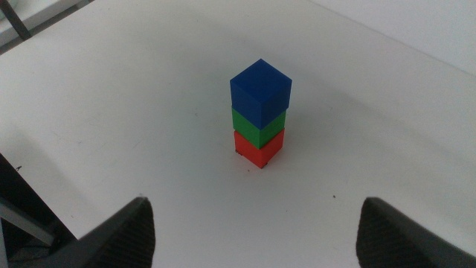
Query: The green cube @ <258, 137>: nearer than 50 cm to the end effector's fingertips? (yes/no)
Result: Yes
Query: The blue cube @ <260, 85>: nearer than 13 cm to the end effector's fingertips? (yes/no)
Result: No
